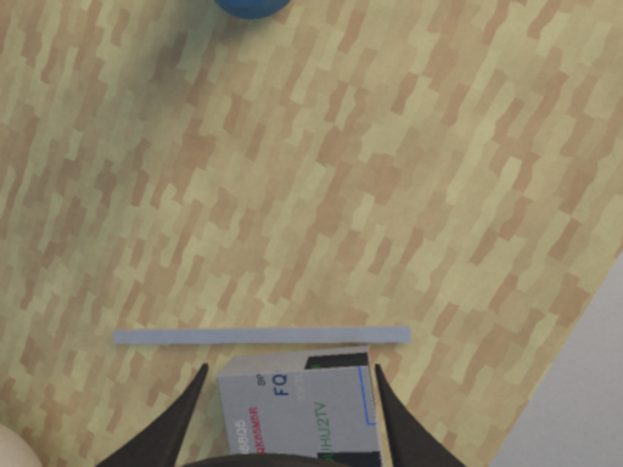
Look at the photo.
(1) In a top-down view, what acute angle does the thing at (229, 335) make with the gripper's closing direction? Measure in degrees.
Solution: 4°
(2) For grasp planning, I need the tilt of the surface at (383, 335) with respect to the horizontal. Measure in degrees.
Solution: 0°
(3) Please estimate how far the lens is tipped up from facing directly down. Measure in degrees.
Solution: 11°
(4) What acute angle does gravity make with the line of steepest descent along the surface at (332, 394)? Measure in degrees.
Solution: 90°
